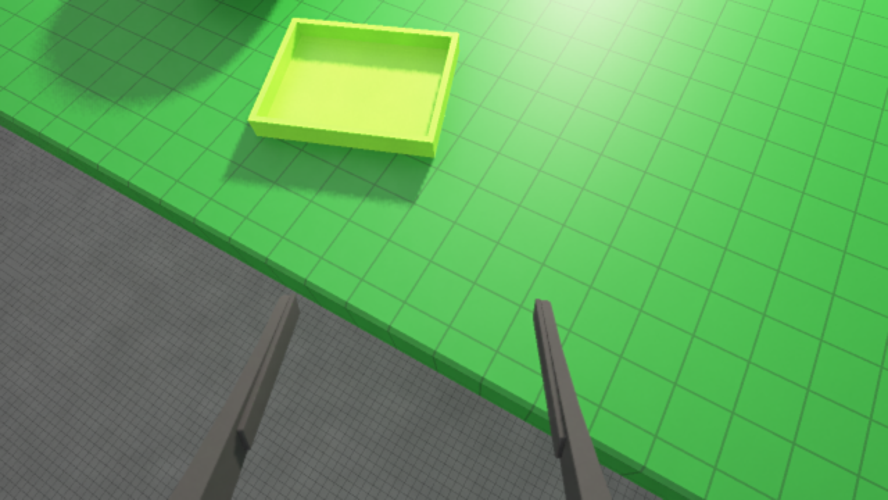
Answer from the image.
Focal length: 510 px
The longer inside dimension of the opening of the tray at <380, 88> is 7.8cm.
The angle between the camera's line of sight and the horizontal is 64°.
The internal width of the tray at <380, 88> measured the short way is 6.0cm.
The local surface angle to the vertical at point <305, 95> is 90°.
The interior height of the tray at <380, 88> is 0.8cm.
